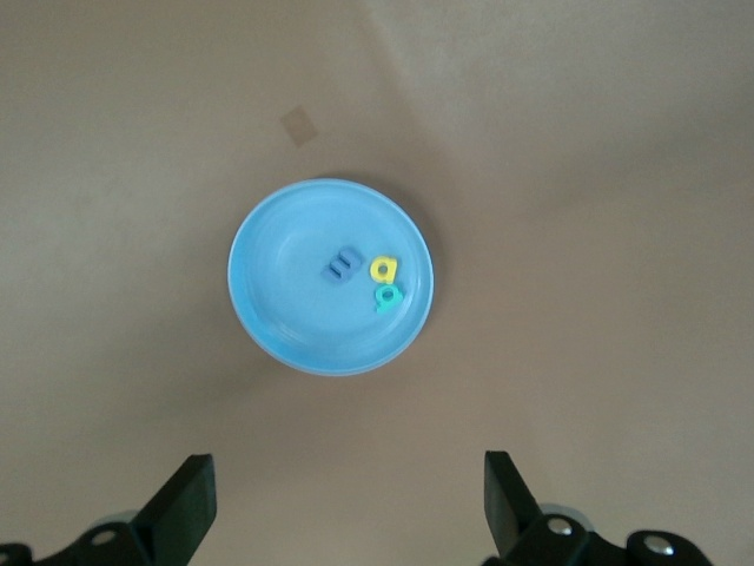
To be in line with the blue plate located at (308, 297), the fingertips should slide 6.4 cm to the left.
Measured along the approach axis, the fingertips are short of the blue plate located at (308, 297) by 30.6 cm.
